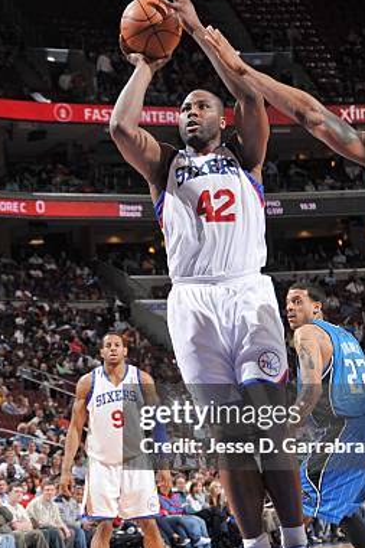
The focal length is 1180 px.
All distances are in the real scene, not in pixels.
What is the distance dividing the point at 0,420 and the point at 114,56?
1611 cm

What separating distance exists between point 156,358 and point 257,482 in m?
21.9

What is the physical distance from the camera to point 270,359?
525 cm

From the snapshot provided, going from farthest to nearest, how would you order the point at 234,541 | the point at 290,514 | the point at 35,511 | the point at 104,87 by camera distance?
the point at 104,87
the point at 234,541
the point at 35,511
the point at 290,514

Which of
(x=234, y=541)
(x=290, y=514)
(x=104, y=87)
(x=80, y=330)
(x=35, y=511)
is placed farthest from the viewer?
(x=104, y=87)

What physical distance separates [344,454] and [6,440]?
11.8 metres

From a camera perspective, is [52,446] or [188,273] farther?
[52,446]

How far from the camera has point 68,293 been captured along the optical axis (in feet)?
97.3

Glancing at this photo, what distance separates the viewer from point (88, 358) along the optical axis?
1004 inches

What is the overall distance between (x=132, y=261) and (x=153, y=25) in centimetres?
2697

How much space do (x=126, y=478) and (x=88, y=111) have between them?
23049mm

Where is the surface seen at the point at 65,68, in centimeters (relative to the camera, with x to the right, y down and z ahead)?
(-333, -586, 3374)

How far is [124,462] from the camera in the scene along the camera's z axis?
9184 millimetres

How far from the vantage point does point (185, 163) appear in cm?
563

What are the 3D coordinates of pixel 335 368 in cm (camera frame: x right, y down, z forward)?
(101, 63, 781)

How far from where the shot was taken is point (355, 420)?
7956mm

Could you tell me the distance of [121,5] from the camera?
36.3m

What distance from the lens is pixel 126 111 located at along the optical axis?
5.47 meters

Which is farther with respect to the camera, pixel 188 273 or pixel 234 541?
pixel 234 541

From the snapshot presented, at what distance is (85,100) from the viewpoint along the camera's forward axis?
31903 mm

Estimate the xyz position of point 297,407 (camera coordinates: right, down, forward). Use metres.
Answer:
(0.70, 0.81, 7.20)

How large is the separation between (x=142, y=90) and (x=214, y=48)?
0.43m

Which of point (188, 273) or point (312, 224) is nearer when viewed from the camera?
point (188, 273)
